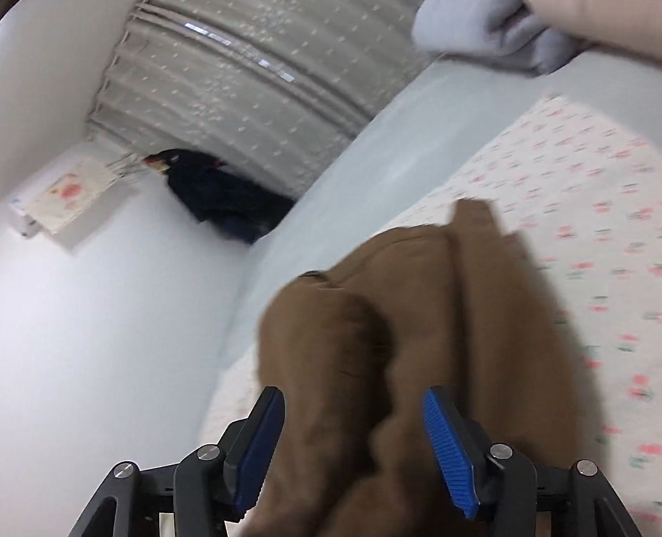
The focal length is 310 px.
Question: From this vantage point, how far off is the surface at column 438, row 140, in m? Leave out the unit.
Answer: 0.51

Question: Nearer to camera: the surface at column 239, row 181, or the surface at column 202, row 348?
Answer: surface at column 202, row 348

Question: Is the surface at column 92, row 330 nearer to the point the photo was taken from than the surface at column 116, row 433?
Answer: no

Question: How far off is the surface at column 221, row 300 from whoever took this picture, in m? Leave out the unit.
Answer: 2.04

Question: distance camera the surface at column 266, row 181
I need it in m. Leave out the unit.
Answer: 2.33

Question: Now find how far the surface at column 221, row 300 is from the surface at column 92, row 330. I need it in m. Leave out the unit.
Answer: 0.93

